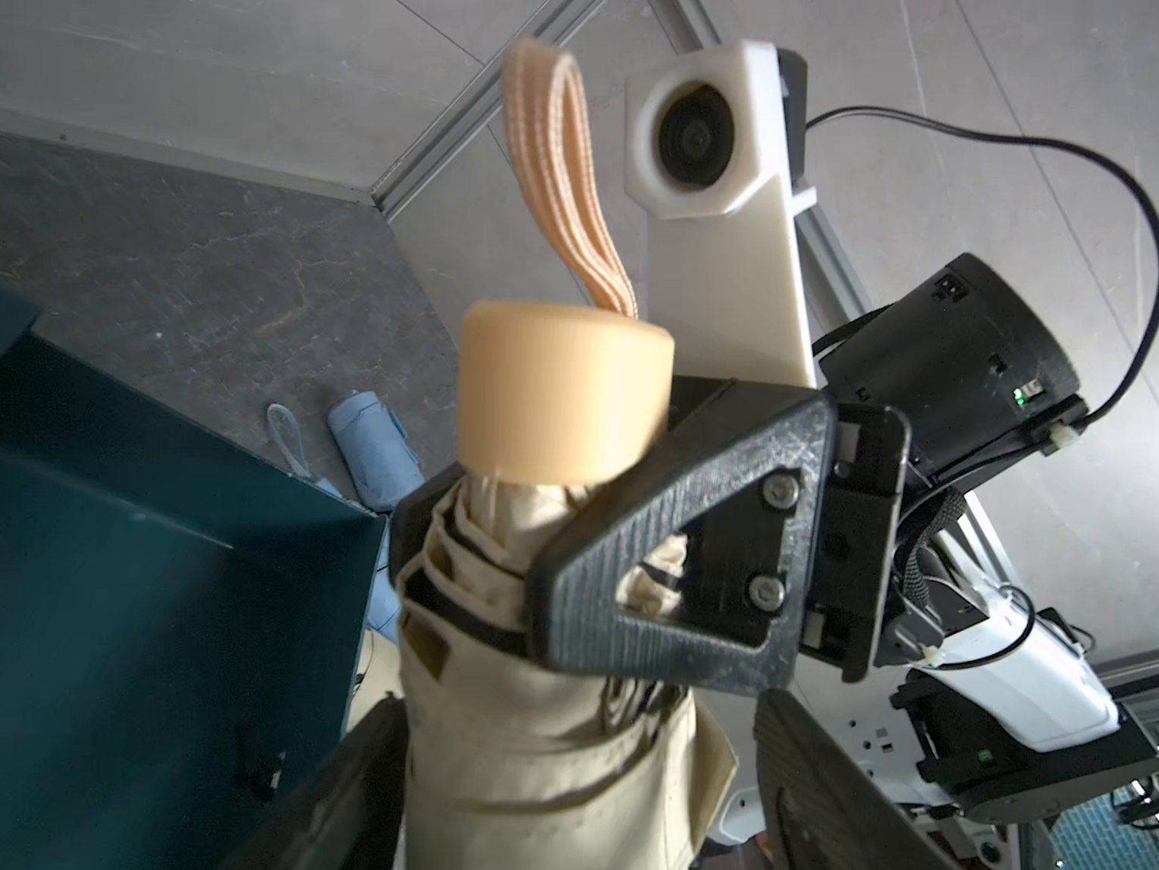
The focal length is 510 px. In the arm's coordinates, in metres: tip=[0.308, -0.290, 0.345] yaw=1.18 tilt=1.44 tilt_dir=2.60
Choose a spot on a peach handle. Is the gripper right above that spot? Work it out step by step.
Peach handle: at (562, 397)
Going straight down, the gripper lands at: (583, 727)
Offset right in the picture ≈ -0.047 m
Offset up in the picture ≈ 0.015 m
Picture right, in the arm's axes = (cos(yaw), sin(yaw)) = (cos(1.18), sin(1.18)) = (0.381, 0.925)
Picture up, in the arm's axes = (-sin(yaw), cos(yaw)) = (-0.925, 0.381)
Move = offset right × picture right + offset up × picture up = -0.047 × (0.381, 0.925) + 0.015 × (-0.925, 0.381) = (-0.032, -0.038) m
New position = tip + move = (0.308, -0.290) + (-0.032, -0.038) = (0.276, -0.328) m
Length of the move = √((-0.032)² + (-0.038)²) = 0.050 m
Lined up (within 0.02 m)? 0.050 ≥ 0.02, so no
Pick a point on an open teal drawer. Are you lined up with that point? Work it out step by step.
Open teal drawer: at (89, 634)
Going straight down, the gripper lands at: (583, 727)
Offset right in the picture ≈ -0.064 m
Offset up in the picture ≈ 0.057 m
Picture right, in the arm's axes = (cos(yaw), sin(yaw)) = (cos(1.18), sin(1.18)) = (0.381, 0.925)
Picture up, in the arm's axes = (-sin(yaw), cos(yaw)) = (-0.925, 0.381)
Move = offset right × picture right + offset up × picture up = -0.064 × (0.381, 0.925) + 0.057 × (-0.925, 0.381) = (-0.077, -0.037) m
New position = tip + move = (0.308, -0.290) + (-0.077, -0.037) = (0.231, -0.327) m
Length of the move = √((-0.077)² + (-0.037)²) = 0.085 m
Lined up (within 0.02 m)? 0.085 ≥ 0.02, so no
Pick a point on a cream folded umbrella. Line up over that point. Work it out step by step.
Cream folded umbrella: at (548, 777)
Going straight down, the gripper lands at: (583, 727)
Offset right in the picture ≈ -0.017 m
Offset up in the picture ≈ -0.014 m
Picture right, in the arm's axes = (cos(yaw), sin(yaw)) = (cos(1.18), sin(1.18)) = (0.381, 0.925)
Picture up, in the arm's axes = (-sin(yaw), cos(yaw)) = (-0.925, 0.381)
Move = offset right × picture right + offset up × picture up = -0.017 × (0.381, 0.925) + (-0.014) × (-0.925, 0.381) = (0.006, -0.021) m
New position = tip + move = (0.308, -0.290) + (0.006, -0.021) = (0.314, -0.311) m
Length of the move = √(0.006² + (-0.021)²) = 0.022 m
Lined up to begin with (within 0.02 m)? 0.022 ≥ 0.02, so no
